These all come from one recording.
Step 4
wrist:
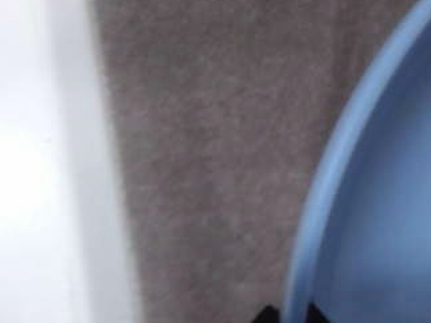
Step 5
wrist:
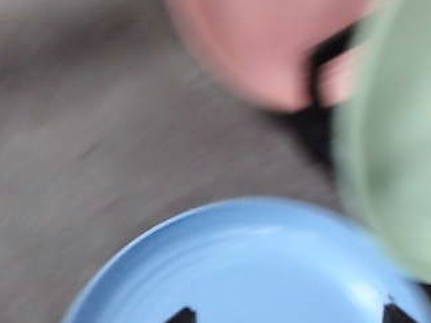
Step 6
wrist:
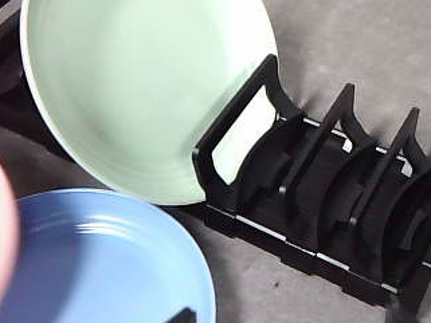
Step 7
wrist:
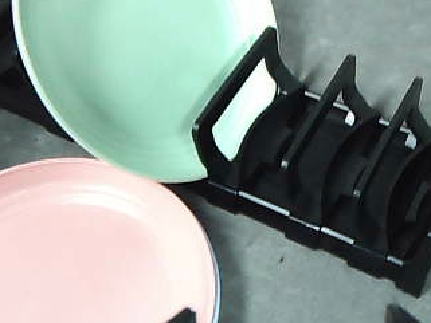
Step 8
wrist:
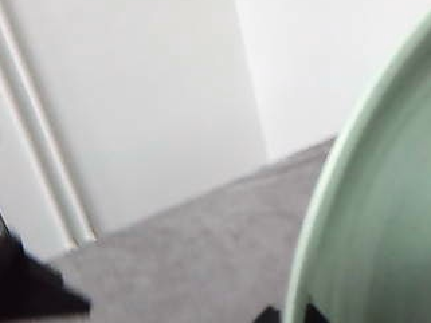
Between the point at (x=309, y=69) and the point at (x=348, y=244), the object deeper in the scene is the point at (x=309, y=69).
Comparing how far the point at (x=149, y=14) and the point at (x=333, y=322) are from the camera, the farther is the point at (x=149, y=14).
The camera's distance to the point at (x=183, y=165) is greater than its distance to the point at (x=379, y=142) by 158.2 centimetres.
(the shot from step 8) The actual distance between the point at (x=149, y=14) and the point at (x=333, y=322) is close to 147.5 centimetres.
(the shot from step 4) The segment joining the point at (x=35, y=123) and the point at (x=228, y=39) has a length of 6.8 centimetres.
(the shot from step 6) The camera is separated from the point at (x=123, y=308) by 39.9 centimetres.
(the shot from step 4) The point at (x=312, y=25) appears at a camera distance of 20.8 centimetres.
